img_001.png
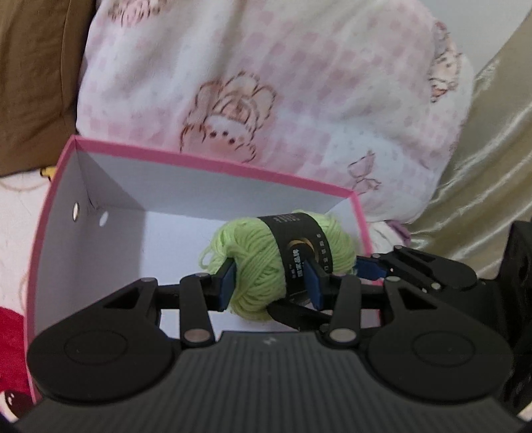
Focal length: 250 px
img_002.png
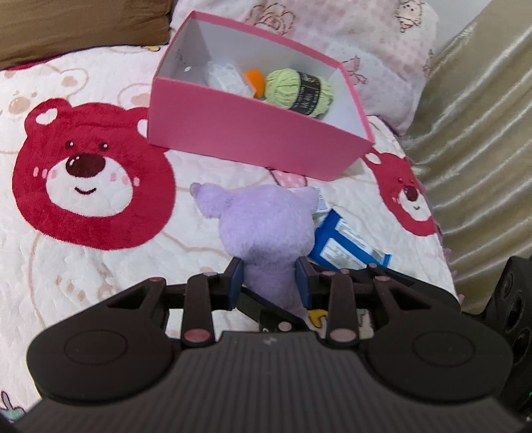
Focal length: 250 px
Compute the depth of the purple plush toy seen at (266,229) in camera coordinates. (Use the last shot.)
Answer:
152 millimeters
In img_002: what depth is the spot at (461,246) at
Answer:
632 millimeters
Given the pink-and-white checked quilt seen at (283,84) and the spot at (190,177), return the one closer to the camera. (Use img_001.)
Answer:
the spot at (190,177)
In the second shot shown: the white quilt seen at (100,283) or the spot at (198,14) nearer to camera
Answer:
the white quilt seen at (100,283)
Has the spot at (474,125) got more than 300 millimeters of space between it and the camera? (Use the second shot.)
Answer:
yes
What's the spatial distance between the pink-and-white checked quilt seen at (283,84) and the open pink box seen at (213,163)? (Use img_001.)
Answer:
132 millimeters
